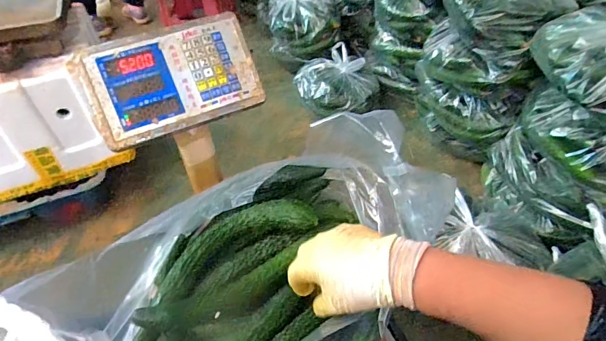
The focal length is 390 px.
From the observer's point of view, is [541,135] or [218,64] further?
[541,135]

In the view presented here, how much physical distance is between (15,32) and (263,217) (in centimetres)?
76.5

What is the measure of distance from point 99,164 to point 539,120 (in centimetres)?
111.5

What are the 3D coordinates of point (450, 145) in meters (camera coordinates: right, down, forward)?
(0.450, -0.075, 1.190)

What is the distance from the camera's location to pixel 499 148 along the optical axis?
100.1 centimetres

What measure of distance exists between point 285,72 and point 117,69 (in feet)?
3.645

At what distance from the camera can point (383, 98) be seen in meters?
1.516

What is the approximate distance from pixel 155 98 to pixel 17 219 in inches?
31.43

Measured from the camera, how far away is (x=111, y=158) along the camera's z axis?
110.3cm

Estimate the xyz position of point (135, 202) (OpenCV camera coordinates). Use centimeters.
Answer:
(-51.3, 9.9, 119.9)

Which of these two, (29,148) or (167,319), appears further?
(29,148)

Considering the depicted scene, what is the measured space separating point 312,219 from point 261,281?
0.340 ft

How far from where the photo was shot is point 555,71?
29.69 inches

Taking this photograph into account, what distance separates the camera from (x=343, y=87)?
130.9 centimetres

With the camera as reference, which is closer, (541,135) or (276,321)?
(276,321)

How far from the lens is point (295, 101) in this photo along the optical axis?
1.529 m

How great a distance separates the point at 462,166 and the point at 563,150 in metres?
0.382

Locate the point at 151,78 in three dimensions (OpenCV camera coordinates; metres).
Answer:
(-0.219, -0.133, 0.564)

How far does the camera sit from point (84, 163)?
3.517ft

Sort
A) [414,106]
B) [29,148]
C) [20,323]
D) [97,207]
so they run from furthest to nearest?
[414,106] → [97,207] → [29,148] → [20,323]

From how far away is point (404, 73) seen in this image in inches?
53.55

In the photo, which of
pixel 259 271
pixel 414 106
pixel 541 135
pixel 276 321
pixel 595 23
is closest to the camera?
pixel 276 321

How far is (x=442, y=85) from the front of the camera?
107.9 cm
